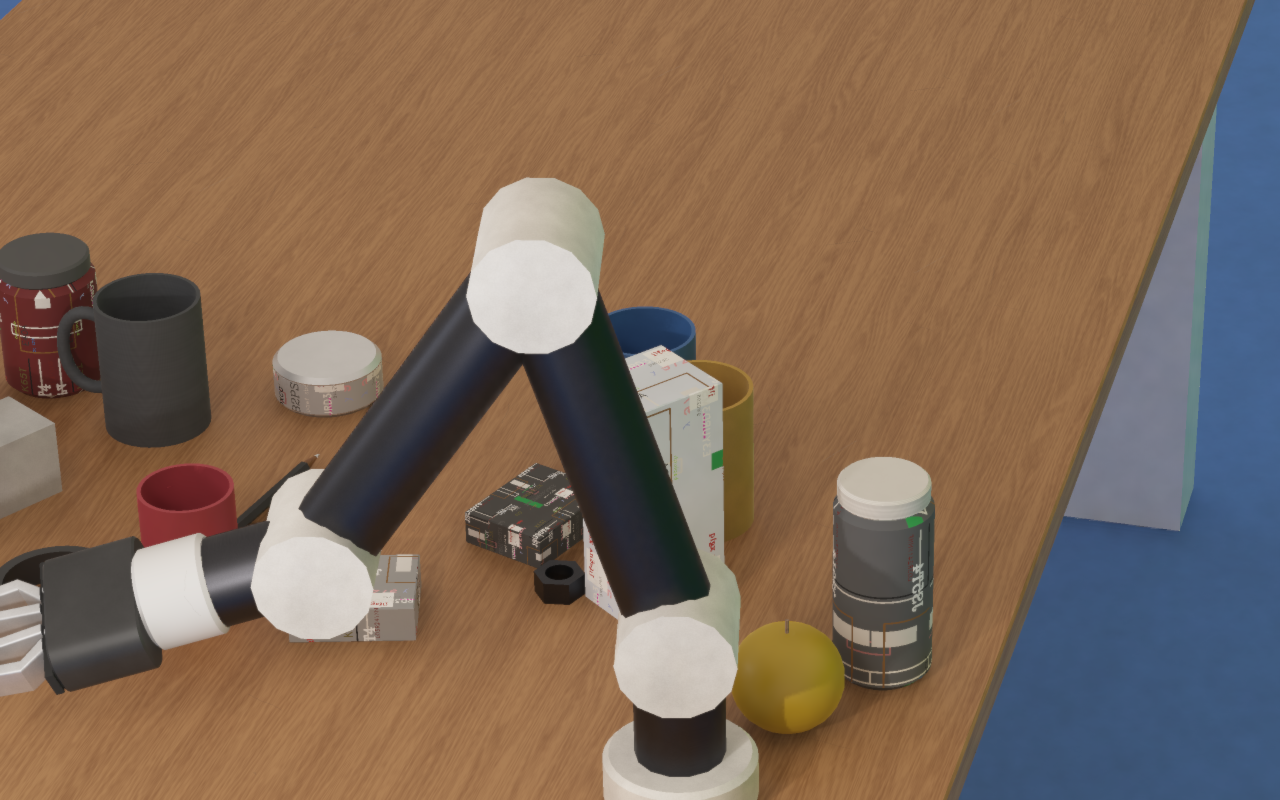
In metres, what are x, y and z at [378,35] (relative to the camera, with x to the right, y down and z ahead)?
(-0.247, -0.345, 3.517)

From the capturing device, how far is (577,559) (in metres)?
2.692

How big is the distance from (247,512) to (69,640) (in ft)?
1.282

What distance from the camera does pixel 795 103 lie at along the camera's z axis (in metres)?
3.365

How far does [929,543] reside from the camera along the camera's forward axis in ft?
8.176

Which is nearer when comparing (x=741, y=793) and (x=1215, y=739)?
(x=741, y=793)

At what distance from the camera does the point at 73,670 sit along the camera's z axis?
7.765ft

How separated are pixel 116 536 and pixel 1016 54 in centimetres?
110.8

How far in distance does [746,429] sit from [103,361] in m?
0.510

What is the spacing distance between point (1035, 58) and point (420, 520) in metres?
0.963

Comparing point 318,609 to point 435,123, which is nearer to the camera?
point 318,609

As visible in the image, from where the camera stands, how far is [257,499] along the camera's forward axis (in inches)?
109.25

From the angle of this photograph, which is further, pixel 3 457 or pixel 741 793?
pixel 3 457

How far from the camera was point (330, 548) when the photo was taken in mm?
2332

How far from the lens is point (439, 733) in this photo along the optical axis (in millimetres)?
2502

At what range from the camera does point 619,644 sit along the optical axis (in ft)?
7.641

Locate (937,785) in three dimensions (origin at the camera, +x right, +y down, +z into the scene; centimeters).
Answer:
(19.5, 25.3, 243.8)
